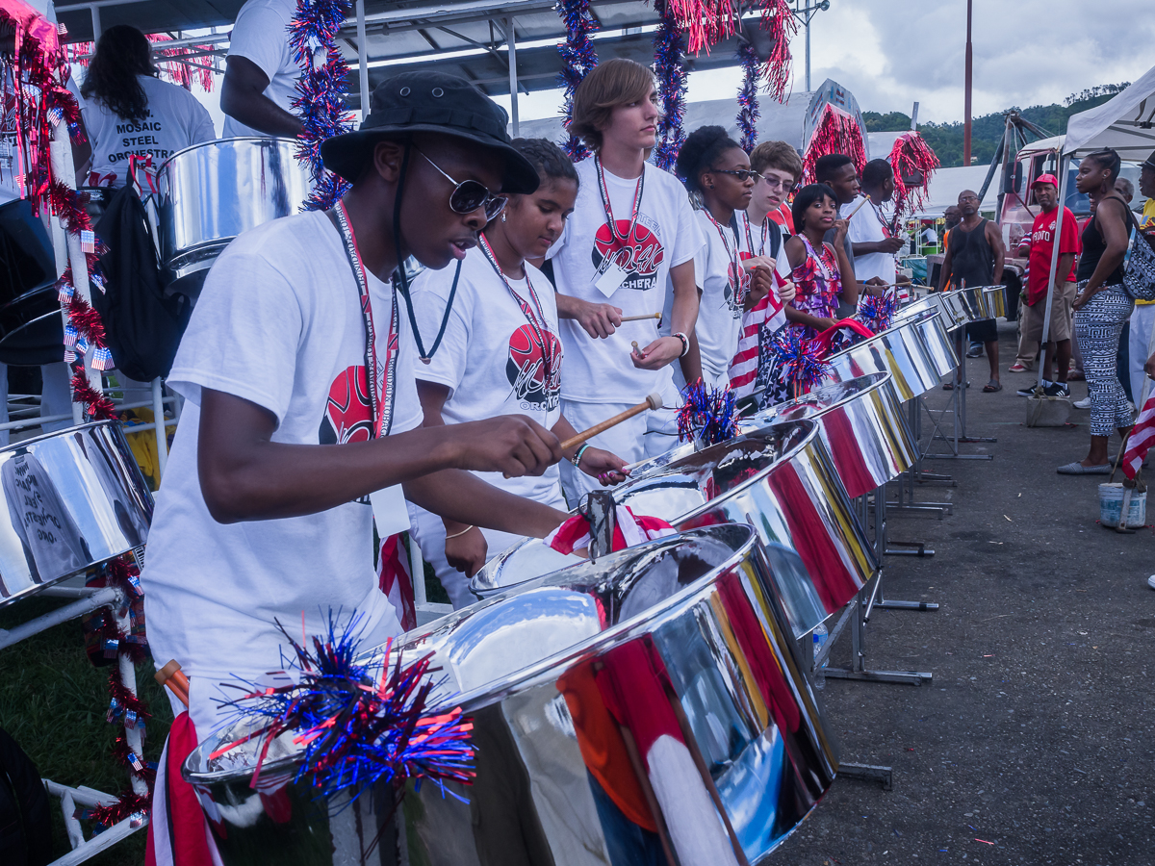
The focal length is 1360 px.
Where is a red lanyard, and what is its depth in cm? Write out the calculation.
Pixel: (373, 363)
Edges: (341, 201), (387, 434)
Span in the image = sqrt((387 - 341)**2 + (434 - 201)**2) = 237 px
Physical span ~ 34.1 cm
Distance = focal length * physical span / span in the image = 1360 * 34.1 / 237 = 195.7 cm
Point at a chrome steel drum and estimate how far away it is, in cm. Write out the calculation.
Pixel: (753, 496)
Edges: (473, 578), (854, 513)
Span in the image = sqrt((854 - 473)**2 + (578 - 513)**2) = 387 px
Physical span ~ 62.5 cm
Distance = focal length * physical span / span in the image = 1360 * 62.5 / 387 = 219.6 cm
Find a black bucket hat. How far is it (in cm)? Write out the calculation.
Pixel: (429, 115)
Edges: (323, 140), (503, 129)
Span in the image = sqrt((503 - 323)**2 + (140 - 129)**2) = 180 px
Physical span ~ 24.8 cm
Distance = focal length * physical span / span in the image = 1360 * 24.8 / 180 = 187.4 cm
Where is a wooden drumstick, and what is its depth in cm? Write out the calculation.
Pixel: (613, 421)
Edges: (561, 446), (660, 397)
Span in the image = sqrt((660 - 561)**2 + (446 - 397)**2) = 110 px
Physical span ~ 18.6 cm
Distance = focal length * physical span / span in the image = 1360 * 18.6 / 110 = 230.0 cm
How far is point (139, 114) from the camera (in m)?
3.445
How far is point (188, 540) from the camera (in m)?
1.818
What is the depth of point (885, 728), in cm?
332.5
